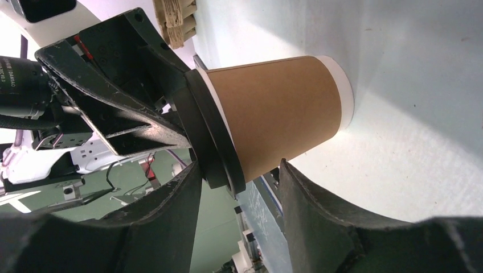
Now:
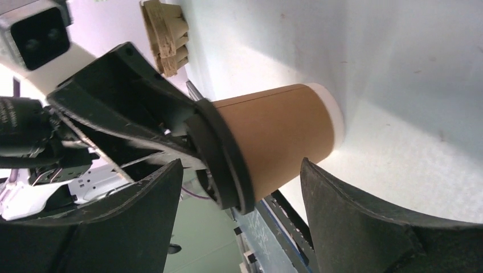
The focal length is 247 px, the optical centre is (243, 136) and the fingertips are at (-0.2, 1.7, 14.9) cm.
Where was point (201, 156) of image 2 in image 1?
[186, 134]
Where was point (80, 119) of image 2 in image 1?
[67, 79]
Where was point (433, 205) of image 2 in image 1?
[459, 202]
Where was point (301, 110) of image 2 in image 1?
[308, 85]
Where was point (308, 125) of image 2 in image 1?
[314, 102]
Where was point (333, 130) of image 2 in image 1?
[340, 108]
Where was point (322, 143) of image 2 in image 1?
[327, 122]
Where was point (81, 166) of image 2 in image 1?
[82, 133]
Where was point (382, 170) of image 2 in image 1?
[400, 159]
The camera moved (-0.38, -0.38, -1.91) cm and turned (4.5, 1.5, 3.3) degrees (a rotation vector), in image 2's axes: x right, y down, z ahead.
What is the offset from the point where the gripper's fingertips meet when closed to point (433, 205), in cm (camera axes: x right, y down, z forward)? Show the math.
In image 1: (459, 202)
Lens distortion: small
With the camera's turn undone = (459, 202) rotated by (-4.5, -1.5, -3.3) degrees = (456, 209)
Parallax in x = 456 − 433 = 23 px
Pixels from centre = 456 − 243 = 213 px
Depth = (focal length × move right − pixels from centre × move ahead) ÷ parallax = (247 × (-0.38) − 213 × (-1.91)) ÷ 23 = (-93.86 − (-406.83)) ÷ 23 = 312.97 ÷ 23 = 13.6 cm
Right of the camera = (x − centre x) × depth ÷ focal length = (433 − 243) × 13.6 ÷ 247 = 10.5 cm
Down from the camera = (y − centre y) × depth ÷ focal length = (205 − 136) × 13.6 ÷ 247 = 3.8 cm
From the fingertips = (right, down, depth) − fingertips = (10.5, 3.8, 13.6) − (-0.2, 1.7, 14.9) = (10.7, 2.1, -1.3) cm
Between the fingers? no
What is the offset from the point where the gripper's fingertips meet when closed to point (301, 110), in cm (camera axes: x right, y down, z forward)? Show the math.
In image 1: (308, 85)
Lens distortion: small
With the camera's turn undone = (308, 85) rotated by (-4.5, -1.5, -3.3) degrees = (298, 102)
Parallax in y = 102 − 110 = -8 px, too small to triangulate
Depth by eye ≈ 17.4 cm
Right of the camera = (x − centre x) × depth ÷ focal length = (301 − 243) × 17.4 ÷ 247 = 4.1 cm
Down from the camera = (y − centre y) × depth ÷ focal length = (110 − 136) × 17.4 ÷ 247 = -1.8 cm
From the fingertips = (right, down, depth) − fingertips = (4.1, -1.8, 17.4) − (-0.2, 1.7, 14.9) = (4.3, -3.5, 2.5) cm
Between the fingers? no
